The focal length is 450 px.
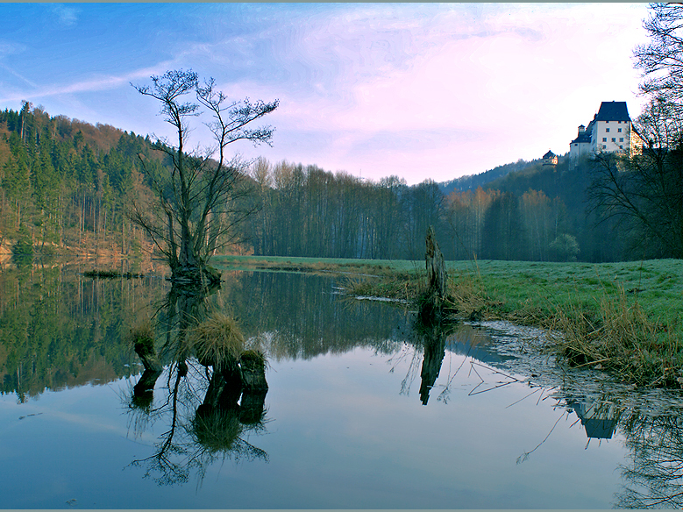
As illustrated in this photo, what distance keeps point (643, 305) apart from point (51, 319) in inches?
470

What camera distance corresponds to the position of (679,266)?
1446 centimetres

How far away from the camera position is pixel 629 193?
28.9 metres

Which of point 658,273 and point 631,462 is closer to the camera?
point 631,462

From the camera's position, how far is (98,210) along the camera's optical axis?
70855 mm

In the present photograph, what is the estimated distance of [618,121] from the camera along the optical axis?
81.6 m

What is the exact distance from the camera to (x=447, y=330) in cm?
996

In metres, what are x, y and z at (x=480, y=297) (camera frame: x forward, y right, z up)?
(12.80, 3.81, -1.15)

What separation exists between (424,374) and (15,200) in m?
63.4

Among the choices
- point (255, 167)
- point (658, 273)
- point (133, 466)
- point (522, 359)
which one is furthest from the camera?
point (255, 167)

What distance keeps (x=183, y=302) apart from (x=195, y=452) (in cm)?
999

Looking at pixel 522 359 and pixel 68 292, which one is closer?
pixel 522 359

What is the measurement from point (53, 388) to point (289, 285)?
53.8 ft

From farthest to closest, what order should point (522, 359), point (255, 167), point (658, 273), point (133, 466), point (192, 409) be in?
point (255, 167) > point (658, 273) > point (522, 359) > point (192, 409) > point (133, 466)

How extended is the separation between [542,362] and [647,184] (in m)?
25.1

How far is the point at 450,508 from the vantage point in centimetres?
305

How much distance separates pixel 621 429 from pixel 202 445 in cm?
372

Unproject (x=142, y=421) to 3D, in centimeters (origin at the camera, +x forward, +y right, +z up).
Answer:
(417, -187, -155)

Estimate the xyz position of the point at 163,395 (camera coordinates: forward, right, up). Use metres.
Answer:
(4.84, -1.94, -1.52)

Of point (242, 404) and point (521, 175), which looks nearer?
point (242, 404)

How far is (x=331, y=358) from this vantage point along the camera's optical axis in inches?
290

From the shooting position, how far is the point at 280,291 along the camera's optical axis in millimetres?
18237

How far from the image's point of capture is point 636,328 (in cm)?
703
